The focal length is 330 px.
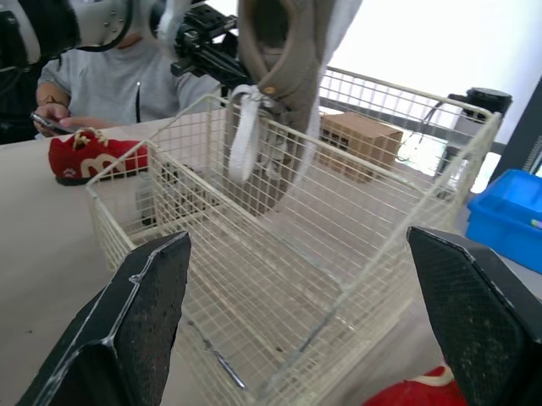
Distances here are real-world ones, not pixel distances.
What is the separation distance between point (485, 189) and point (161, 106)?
0.799 meters

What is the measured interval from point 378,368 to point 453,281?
0.245 metres

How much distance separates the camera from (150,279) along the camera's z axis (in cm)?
7.2

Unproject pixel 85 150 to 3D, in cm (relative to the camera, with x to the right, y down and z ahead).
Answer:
(-27.0, -8.3, 49.0)

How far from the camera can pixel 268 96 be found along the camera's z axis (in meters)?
0.245

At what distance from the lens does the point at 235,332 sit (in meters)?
0.303

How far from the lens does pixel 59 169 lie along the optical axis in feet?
1.588

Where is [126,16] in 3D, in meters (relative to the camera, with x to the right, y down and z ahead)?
(-0.140, -0.187, 0.327)

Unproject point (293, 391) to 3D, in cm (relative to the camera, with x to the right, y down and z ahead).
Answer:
(1.7, 12.6, 22.7)

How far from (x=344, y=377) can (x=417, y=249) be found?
0.219m

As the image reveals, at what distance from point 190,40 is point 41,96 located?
2.934ft

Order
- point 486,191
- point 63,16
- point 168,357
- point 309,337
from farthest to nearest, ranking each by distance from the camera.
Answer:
1. point 486,191
2. point 63,16
3. point 309,337
4. point 168,357

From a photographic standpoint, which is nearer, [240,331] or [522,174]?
[240,331]

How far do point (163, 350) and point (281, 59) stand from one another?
195mm

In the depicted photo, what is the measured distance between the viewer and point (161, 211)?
0.398 m

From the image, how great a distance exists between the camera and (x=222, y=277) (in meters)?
0.358

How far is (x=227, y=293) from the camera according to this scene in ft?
1.118

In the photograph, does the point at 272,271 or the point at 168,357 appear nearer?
the point at 168,357

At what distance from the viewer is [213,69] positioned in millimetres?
318

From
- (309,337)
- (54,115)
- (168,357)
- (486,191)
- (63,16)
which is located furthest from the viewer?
(54,115)

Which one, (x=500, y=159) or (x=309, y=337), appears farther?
(x=500, y=159)

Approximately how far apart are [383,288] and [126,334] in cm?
21.0

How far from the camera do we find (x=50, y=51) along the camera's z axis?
0.301 metres
